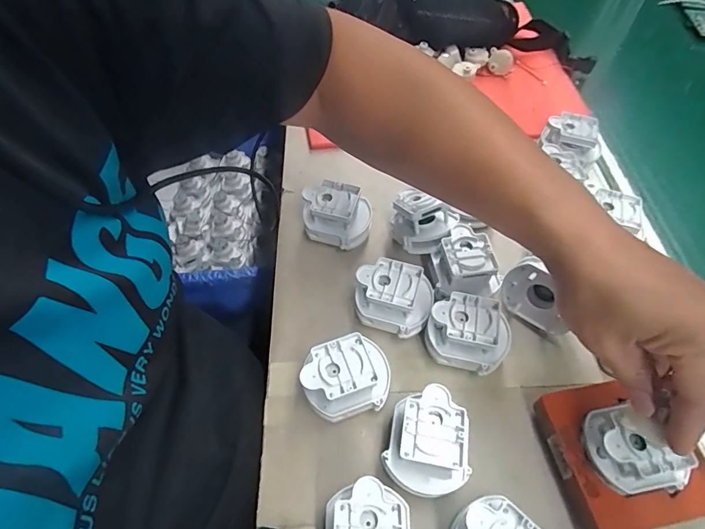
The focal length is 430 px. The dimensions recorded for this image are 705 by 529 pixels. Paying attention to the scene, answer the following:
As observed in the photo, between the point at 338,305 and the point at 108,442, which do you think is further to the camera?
the point at 338,305

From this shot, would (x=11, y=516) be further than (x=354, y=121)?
No

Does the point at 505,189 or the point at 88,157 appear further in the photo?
the point at 505,189

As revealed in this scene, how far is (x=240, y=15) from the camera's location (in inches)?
10.41

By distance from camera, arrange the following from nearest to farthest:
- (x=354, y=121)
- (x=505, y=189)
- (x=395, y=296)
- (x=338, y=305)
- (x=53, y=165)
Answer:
(x=53, y=165)
(x=505, y=189)
(x=354, y=121)
(x=395, y=296)
(x=338, y=305)

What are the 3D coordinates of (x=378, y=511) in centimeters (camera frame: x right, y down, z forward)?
(1.7, 16.0, 28.0)

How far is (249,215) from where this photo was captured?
2.905 feet

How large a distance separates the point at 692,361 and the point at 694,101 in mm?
911

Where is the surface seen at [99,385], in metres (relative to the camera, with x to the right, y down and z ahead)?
(-0.134, 0.064, 0.229)

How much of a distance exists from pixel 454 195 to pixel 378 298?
11.2 centimetres

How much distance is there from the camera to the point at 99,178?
230 mm

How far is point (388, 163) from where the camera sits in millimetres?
338

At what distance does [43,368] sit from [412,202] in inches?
12.96

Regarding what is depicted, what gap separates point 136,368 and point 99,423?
46 mm

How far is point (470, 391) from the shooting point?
1.223 ft

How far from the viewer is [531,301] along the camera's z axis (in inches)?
15.73

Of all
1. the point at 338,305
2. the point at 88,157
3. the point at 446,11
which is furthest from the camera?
the point at 446,11

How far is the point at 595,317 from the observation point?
0.250 metres

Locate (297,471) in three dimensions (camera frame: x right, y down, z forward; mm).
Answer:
(-43, 164, 342)

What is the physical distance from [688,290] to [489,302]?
150 mm

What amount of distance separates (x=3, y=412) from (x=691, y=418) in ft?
1.099

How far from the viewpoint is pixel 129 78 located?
0.243 m

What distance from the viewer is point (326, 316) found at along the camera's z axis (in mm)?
418
